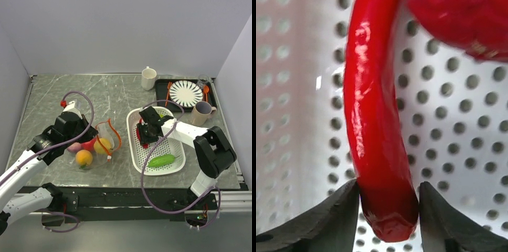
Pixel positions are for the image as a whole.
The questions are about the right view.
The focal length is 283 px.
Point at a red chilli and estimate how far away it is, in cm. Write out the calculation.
Position in the image: (374, 125)
Opposite edges: (345, 115), (397, 110)
Size in pixels = √((397 - 345)² + (115 - 110)²) = 52 px
Real size ≈ 2.2 cm
Depth = focal length × real size / size in pixels = 283 × 2.2 / 52 = 12.0 cm
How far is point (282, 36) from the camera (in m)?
0.120
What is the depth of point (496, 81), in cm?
12.9
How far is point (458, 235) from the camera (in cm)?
7.8
